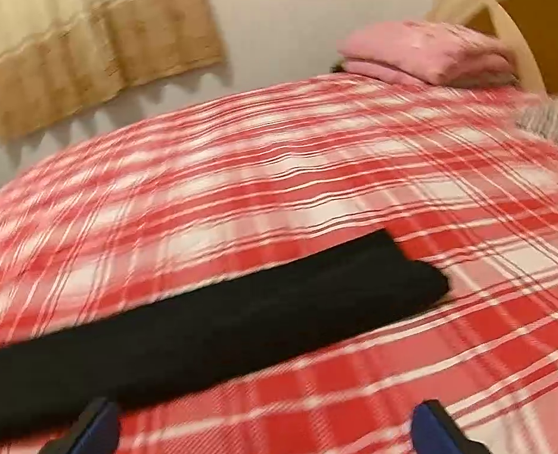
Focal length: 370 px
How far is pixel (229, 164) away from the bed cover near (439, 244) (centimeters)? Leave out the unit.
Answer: 41.1
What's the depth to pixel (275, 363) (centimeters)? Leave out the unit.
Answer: 26.9
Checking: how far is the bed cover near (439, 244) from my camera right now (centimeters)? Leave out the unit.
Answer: 36.3
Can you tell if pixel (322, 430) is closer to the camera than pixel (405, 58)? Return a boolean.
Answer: true
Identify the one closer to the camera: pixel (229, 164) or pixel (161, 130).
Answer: pixel (229, 164)
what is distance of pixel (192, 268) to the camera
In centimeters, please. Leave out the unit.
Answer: 39.8
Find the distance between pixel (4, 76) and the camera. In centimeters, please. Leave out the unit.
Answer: 164.0
